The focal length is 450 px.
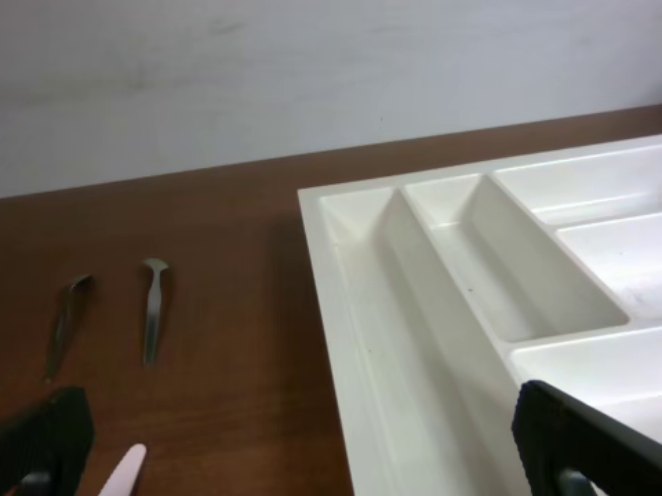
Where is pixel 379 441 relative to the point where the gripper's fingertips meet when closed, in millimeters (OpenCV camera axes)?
(29, 57, 117)

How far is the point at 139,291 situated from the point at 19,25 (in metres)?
0.34

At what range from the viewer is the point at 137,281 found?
40.2 cm

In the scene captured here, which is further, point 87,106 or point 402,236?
point 87,106

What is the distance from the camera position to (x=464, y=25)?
54.8 cm

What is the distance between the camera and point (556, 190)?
1.438 ft

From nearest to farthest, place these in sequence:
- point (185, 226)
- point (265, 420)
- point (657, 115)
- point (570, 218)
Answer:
point (265, 420), point (570, 218), point (185, 226), point (657, 115)

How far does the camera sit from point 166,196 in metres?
0.54

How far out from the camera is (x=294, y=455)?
25.7cm

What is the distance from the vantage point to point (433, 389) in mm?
293

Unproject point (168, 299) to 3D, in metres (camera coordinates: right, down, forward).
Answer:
(-0.140, 0.045, 0.379)

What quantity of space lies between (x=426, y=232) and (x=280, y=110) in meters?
0.31

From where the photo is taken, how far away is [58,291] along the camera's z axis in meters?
0.40

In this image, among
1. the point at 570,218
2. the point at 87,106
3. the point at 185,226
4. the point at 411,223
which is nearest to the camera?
the point at 411,223

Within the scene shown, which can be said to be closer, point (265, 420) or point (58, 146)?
point (265, 420)

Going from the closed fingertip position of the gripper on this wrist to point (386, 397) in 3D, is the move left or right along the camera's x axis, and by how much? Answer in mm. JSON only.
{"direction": "right", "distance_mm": 42}

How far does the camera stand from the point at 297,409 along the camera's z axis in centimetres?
28.2

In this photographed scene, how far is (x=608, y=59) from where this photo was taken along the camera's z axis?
23.60 inches

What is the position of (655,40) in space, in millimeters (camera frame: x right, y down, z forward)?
(416, -266, 593)

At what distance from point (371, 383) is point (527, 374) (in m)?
0.10

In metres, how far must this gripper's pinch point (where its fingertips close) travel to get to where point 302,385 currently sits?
0.21

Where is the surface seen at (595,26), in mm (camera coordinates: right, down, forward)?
(329, -277, 573)

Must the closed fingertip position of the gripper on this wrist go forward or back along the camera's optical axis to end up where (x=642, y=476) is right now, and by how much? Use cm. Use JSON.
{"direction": "back", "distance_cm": 3.2}

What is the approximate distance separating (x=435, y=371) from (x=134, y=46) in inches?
18.68

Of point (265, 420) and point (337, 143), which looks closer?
point (265, 420)

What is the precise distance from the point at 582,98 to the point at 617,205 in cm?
25.2

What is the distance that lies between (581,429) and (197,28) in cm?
54.6
